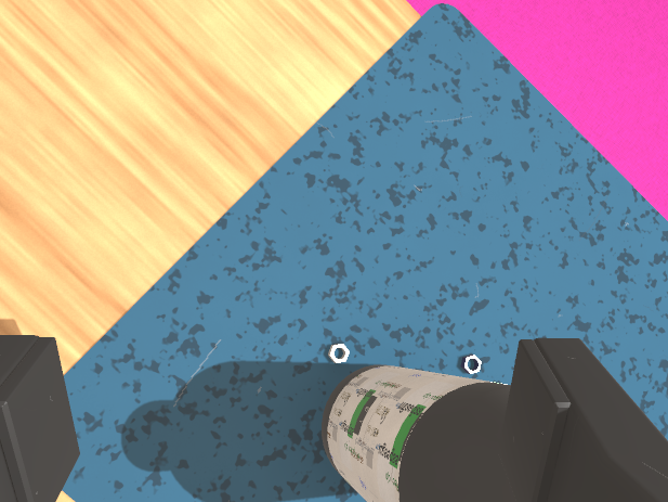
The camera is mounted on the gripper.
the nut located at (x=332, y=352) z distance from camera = 12.1 in
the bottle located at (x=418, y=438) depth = 7.3 in
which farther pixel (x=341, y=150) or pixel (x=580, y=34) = Pixel (x=580, y=34)
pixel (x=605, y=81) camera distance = 53.4 in
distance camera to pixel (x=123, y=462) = 11.1 in
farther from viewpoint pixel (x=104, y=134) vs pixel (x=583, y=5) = Pixel (x=583, y=5)
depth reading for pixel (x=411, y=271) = 13.0 in
